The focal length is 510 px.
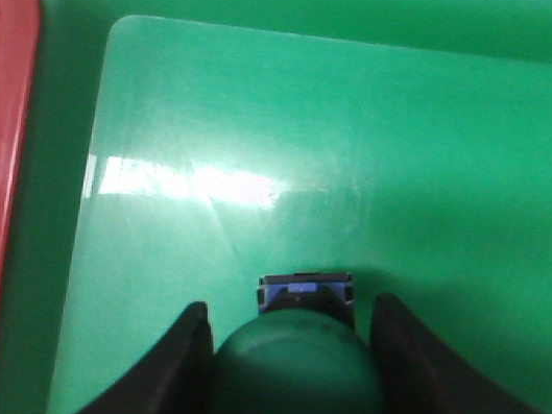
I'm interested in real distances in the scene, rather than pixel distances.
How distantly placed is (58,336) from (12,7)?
0.404 feet

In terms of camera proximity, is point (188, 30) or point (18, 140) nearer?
point (18, 140)

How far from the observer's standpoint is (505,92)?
197 millimetres

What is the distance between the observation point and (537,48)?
18.5 cm

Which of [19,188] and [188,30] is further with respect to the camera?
[188,30]

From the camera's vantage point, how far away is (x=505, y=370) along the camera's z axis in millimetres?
193

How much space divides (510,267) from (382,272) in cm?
4.8

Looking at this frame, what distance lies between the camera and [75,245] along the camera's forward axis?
0.208 m

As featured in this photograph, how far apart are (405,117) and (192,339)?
0.450 feet

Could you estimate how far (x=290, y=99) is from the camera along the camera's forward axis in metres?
0.204

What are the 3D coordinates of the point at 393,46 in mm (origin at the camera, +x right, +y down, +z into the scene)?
(46, -62, 198)

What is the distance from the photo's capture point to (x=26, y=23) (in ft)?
0.593

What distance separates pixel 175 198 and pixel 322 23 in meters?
0.089

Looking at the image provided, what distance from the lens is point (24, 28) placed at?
0.593ft

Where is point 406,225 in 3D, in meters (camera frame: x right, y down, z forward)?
(0.051, 0.007, 0.198)

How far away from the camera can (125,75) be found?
0.209 metres

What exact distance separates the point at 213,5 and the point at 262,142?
55mm

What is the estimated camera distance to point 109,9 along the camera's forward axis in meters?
0.203

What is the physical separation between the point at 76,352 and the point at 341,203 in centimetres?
12.0

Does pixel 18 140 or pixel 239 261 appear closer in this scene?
pixel 18 140

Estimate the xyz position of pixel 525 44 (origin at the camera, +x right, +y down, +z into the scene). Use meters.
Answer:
(0.090, -0.059, 0.184)
